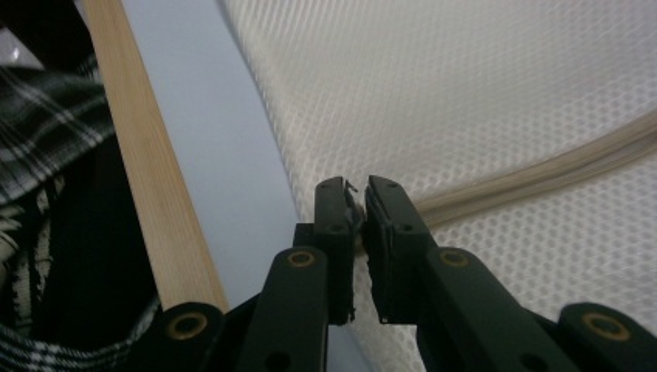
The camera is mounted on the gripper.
Of point (634, 192) and point (152, 223), the more remote from the camera is point (152, 223).
A string stretched from point (499, 216) to point (323, 27) would measure 12.5 cm.
Looking through the camera, point (234, 58) is about 17.9 cm away.
The distance from the camera to point (499, 216) is 11.9 cm.
